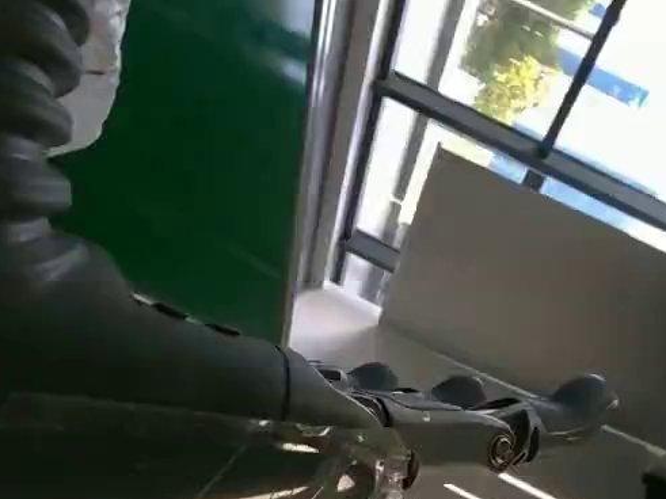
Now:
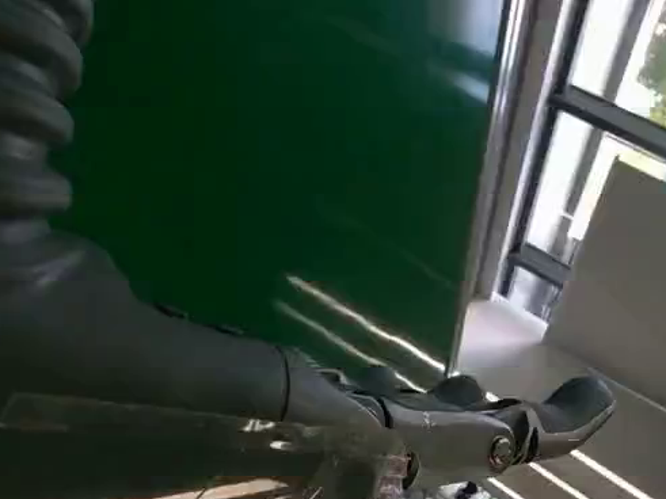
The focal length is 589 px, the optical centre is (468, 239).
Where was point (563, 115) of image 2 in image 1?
[387, 101]
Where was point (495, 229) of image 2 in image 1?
[323, 219]
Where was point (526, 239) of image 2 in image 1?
[356, 225]
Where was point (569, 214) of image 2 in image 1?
[398, 200]
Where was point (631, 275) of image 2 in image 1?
[460, 256]
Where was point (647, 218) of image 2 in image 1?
[473, 201]
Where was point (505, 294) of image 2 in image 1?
[337, 282]
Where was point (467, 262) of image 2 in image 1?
[293, 252]
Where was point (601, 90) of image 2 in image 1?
[424, 77]
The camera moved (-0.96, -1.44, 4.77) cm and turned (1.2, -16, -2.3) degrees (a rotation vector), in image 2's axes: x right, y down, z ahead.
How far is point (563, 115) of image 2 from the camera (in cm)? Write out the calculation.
Same point in image 1: (387, 101)
Lens distortion: small
Without the rotation = (387, 101) rotated by (-1.2, 16, 2.3) degrees = (558, 114)
Shift in x = 558 − 563 = -5 px, too small to triangulate
Depth ≈ 319.2 cm
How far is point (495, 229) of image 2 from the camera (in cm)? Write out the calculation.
Same point in image 1: (323, 219)
Lens distortion: small
Without the rotation = (323, 219) rotated by (-1.2, 16, 2.3) degrees = (491, 229)
Shift in x = 491 − 495 = -4 px, too small to triangulate
Depth ≈ 364.6 cm
